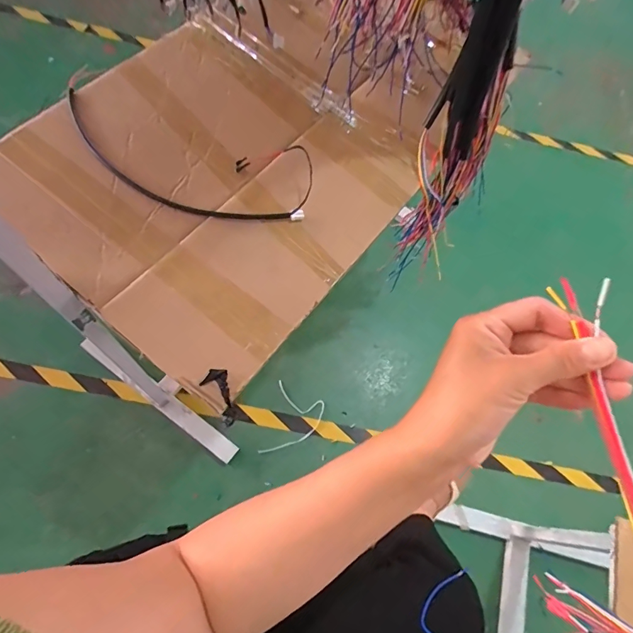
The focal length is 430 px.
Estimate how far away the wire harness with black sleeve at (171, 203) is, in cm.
63.6
